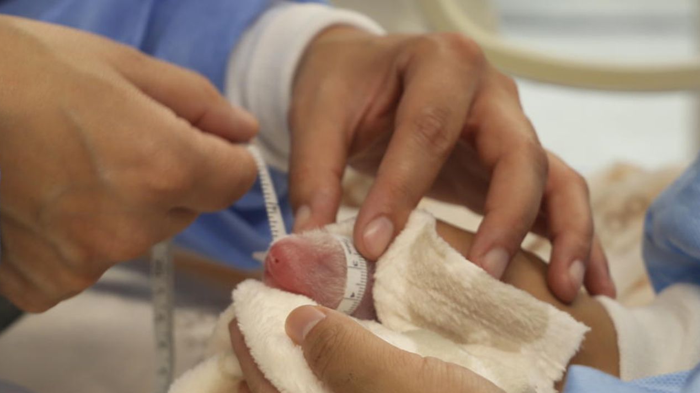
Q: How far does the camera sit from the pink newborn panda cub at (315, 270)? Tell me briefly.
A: 43.3 cm, roughly.
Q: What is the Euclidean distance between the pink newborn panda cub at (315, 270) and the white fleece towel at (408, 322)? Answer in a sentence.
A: I get 4.1 cm.
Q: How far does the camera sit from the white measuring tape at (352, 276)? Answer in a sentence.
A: That's 44.3 cm.
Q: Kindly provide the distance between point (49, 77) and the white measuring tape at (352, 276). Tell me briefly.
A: About 13.9 cm, straight-line.
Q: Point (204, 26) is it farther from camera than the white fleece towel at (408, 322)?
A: Yes.
